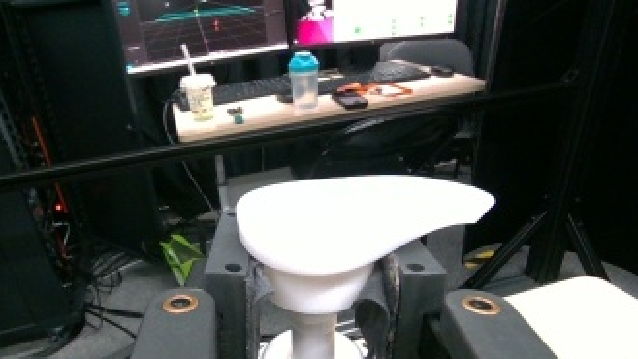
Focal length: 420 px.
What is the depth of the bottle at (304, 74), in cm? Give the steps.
Actual size ≈ 16.1 cm
Edge pixels: (304, 51), (304, 107)
Size in the image = 107 − 51 = 56 px
Distance = focal length × actual size / size in the image = 420 × 16.1 / 56 = 120.8 cm
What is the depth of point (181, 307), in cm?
7.2
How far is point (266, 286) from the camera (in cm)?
9.0
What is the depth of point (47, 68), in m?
1.575
